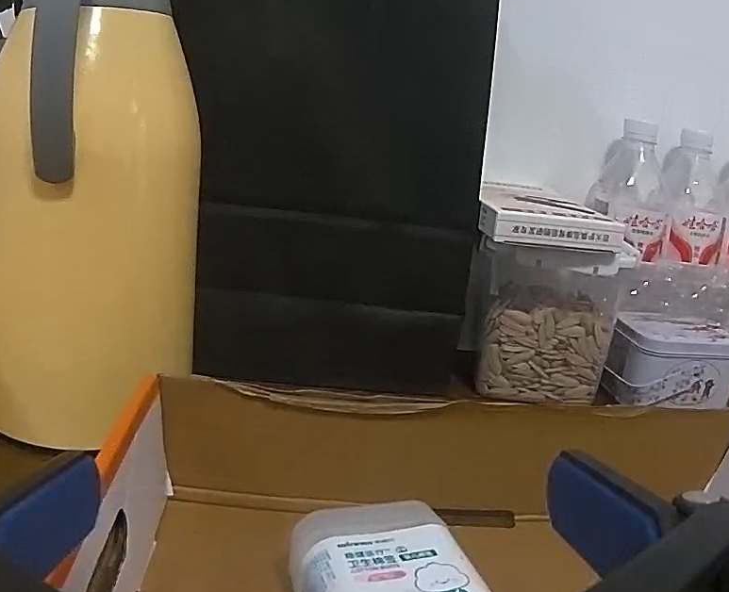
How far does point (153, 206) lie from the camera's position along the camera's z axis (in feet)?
1.188

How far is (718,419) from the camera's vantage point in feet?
1.155

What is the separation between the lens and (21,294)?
0.344m

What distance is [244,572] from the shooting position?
29.5 centimetres

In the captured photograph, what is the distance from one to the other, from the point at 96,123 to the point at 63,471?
0.252 metres

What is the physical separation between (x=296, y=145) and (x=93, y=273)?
0.619ft

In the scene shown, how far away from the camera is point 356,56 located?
0.468 m

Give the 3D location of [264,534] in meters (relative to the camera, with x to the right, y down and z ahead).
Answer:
(-0.047, 0.115, 0.324)

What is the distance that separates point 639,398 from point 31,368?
433 mm

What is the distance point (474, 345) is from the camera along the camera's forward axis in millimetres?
544

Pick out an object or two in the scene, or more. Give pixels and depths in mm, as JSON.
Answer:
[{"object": "cotton swab box", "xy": [396, 573], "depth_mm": 243}]

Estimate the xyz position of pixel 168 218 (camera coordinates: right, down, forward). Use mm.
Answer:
(-107, -42, 373)

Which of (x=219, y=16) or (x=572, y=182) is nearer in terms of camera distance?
(x=219, y=16)

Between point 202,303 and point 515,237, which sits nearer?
point 515,237

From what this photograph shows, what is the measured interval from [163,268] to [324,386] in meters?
0.180

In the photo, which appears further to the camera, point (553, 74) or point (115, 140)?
point (553, 74)

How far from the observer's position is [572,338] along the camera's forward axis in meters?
0.507

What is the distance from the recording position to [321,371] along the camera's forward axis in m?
0.514
